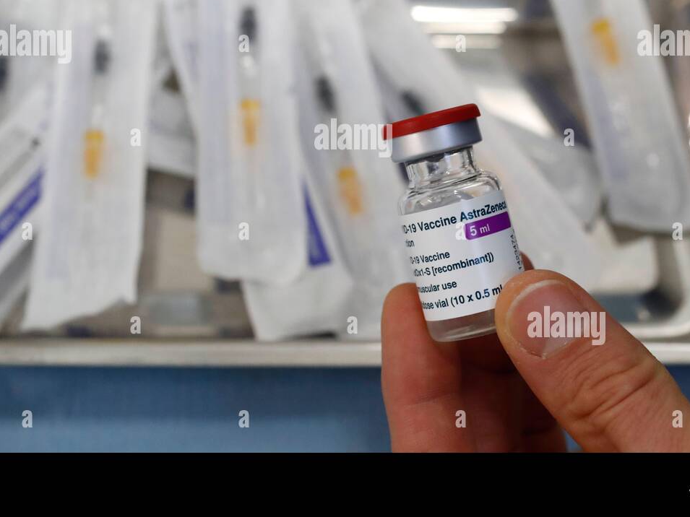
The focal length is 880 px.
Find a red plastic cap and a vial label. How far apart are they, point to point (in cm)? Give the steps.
Red plastic cap: pixel (431, 120), depth ≈ 18.3 cm
Vial label: pixel (462, 255), depth ≈ 18.3 cm
Gap across the image ≈ 2.9 cm
Depth gap = 18.3 - 18.3 = 0.0 cm
Distance = √(gap across the image² + depth gap²) = √(2.9² + 0.0²) = 2.9 cm
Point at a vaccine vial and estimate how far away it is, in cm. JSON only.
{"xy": [454, 223], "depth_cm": 18.2}
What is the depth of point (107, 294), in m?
0.262
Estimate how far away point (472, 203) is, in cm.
18.1
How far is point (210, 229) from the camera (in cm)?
27.2
